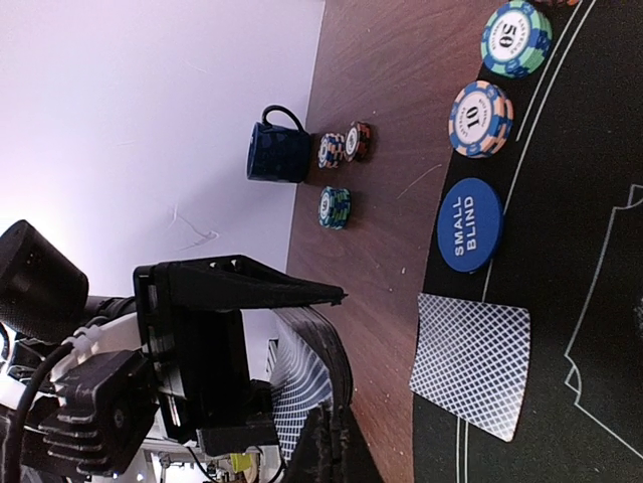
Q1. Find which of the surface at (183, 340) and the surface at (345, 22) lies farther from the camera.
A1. The farther one is the surface at (345, 22).

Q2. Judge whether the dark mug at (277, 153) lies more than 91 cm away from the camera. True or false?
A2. False.

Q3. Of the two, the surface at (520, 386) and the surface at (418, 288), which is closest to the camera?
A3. That would be the surface at (520, 386).

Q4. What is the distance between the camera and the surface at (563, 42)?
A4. Depth: 10.6 cm.

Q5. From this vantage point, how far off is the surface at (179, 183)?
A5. 57.1 cm.

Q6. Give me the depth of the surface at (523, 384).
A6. 11.9 cm from the camera.

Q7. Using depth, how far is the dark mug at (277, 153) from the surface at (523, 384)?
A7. 42.9 cm or so.

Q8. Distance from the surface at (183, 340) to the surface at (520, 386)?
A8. ~15.9 cm

